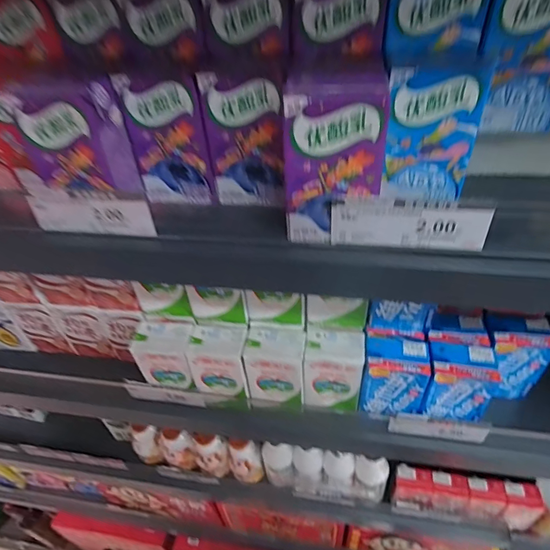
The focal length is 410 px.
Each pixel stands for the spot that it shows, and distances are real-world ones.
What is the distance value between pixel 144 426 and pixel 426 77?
658 millimetres

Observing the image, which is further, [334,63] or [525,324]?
[525,324]

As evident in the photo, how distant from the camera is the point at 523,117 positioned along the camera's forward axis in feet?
1.003

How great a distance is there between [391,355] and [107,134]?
1.092 feet

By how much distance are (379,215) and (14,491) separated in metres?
1.227

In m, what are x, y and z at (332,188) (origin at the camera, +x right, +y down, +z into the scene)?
(0.038, -0.058, 0.274)

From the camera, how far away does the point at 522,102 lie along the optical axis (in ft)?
0.980

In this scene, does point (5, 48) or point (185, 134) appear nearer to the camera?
point (185, 134)

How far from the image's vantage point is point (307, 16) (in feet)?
0.921

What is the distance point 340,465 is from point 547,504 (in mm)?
310

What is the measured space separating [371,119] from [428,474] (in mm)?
574

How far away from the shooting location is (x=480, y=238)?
0.275 meters

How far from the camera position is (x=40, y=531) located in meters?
1.233

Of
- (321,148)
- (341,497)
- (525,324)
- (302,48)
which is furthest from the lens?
(341,497)

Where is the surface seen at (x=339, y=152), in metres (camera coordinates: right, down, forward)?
(0.041, -0.077, 0.258)

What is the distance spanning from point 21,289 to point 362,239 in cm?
43.8

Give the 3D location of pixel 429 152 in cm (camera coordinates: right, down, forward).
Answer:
(11.1, -8.8, 29.4)

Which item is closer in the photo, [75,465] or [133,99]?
[133,99]

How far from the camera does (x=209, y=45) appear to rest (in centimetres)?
31.0

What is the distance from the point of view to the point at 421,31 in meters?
0.282

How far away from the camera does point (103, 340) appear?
561 millimetres

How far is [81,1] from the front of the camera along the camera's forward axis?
1.031ft

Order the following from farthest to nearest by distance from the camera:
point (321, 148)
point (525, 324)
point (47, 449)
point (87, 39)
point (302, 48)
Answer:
point (47, 449) → point (525, 324) → point (87, 39) → point (302, 48) → point (321, 148)
